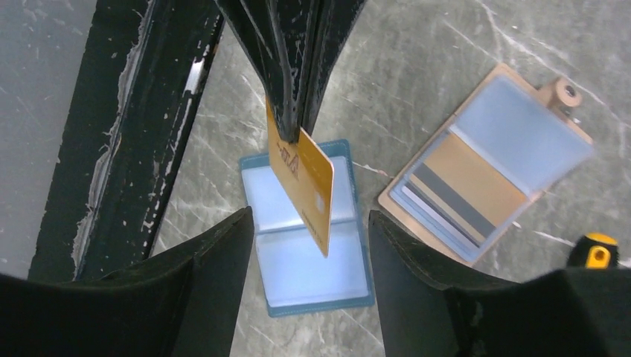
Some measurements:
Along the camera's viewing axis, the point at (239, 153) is 30.9 cm out.
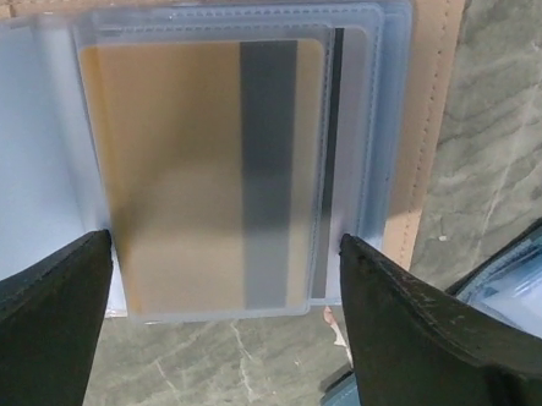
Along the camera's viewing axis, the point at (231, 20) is 11.8 cm out.
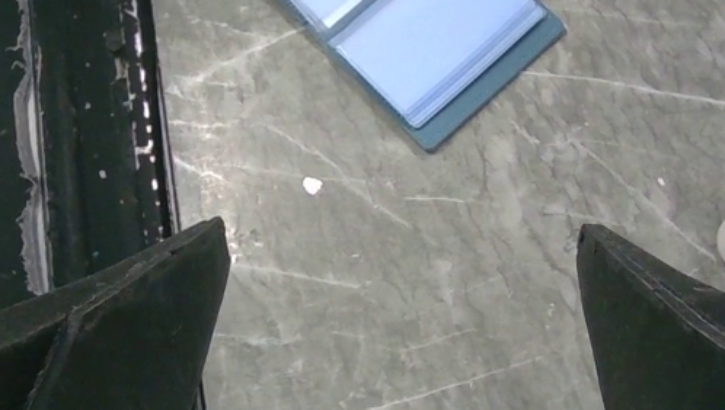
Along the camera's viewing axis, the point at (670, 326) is 9.0 cm out.
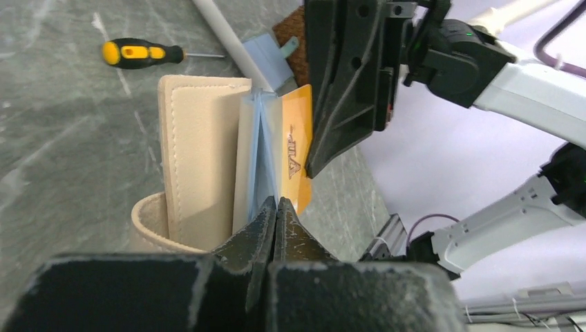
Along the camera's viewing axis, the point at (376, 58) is 21.1 cm out.
